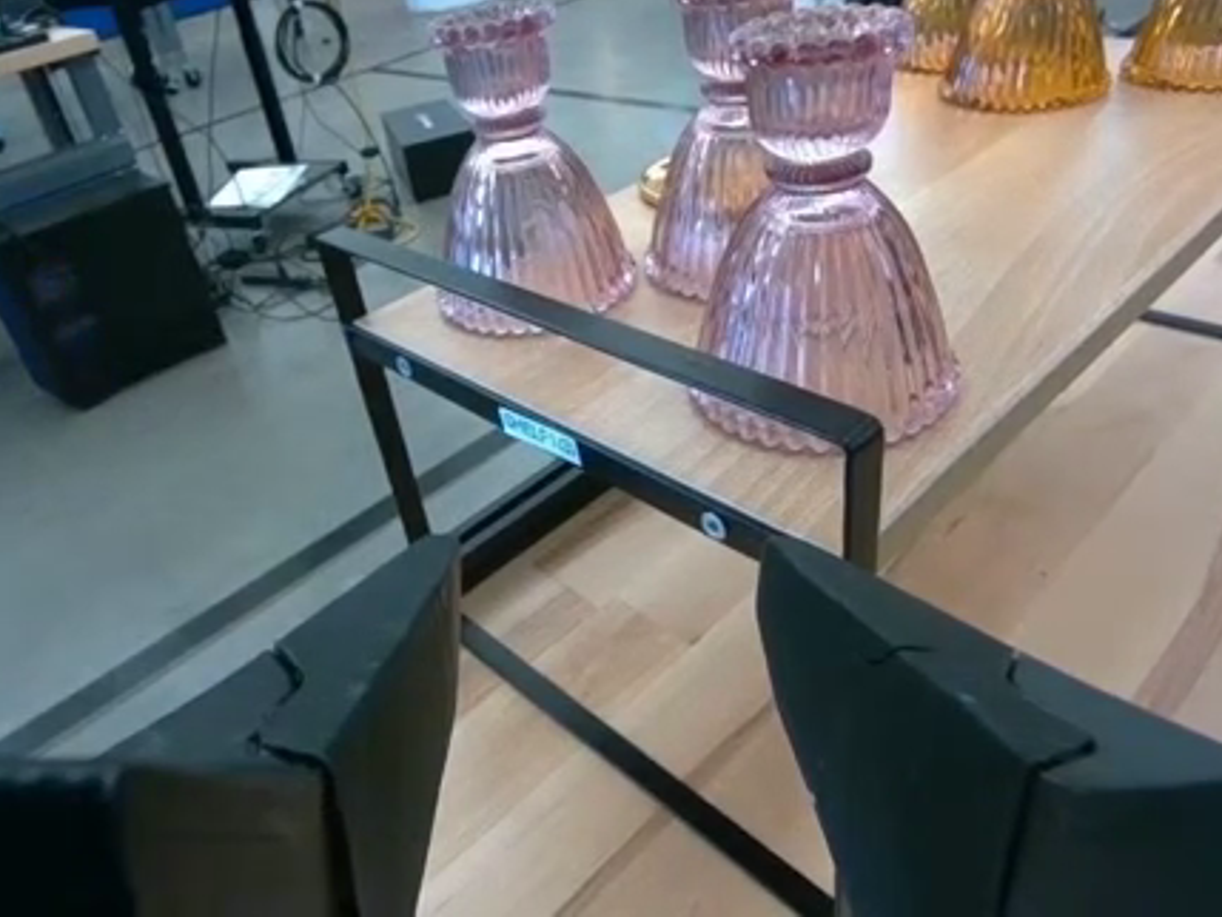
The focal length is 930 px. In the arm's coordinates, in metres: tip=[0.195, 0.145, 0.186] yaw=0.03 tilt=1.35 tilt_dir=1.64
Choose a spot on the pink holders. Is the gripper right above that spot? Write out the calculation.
Pink holders: at (807, 232)
Going straight down, the gripper lands: below the picture
Error right in the picture: about 0.055 m
Error up in the picture: about 0.133 m
Picture right, in the arm's axes = (cos(yaw), sin(yaw)) = (cos(0.03), sin(0.03)) = (1.000, 0.030)
Picture up, in the arm's axes = (-sin(yaw), cos(yaw)) = (-0.030, 1.000)
Move = error right * picture right + error up * picture up = 0.055 * (1.000, 0.030) + 0.133 * (-0.030, 1.000) = (0.051, 0.135) m
New position = tip + move = (0.195, 0.145) + (0.051, 0.135) = (0.246, 0.280) m
Length of the move = sqrt(0.051^2 + 0.135^2) = 0.144 m
Lined up (within 0.02 m)? 0.144 >= 0.02, so no
